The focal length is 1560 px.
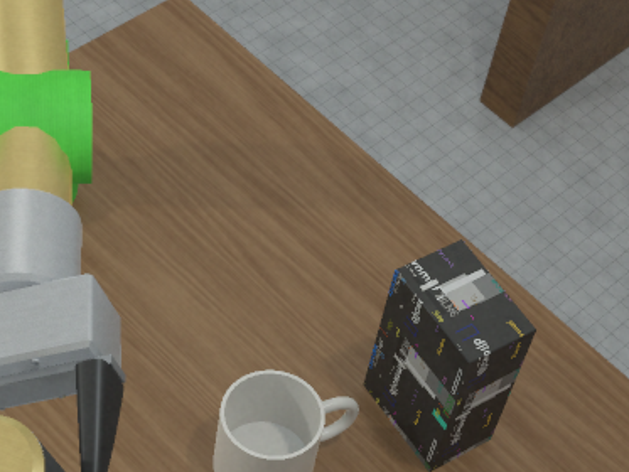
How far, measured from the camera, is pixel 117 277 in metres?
1.34

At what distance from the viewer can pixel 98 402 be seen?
808mm

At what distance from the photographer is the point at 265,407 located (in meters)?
1.25

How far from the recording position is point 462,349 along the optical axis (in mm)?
1137

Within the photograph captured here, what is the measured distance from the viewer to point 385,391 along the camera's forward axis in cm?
126.9

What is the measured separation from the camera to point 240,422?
4.109 feet

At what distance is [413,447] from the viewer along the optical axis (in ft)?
4.14

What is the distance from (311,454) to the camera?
118.3 centimetres

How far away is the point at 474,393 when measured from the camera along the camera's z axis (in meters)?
1.18
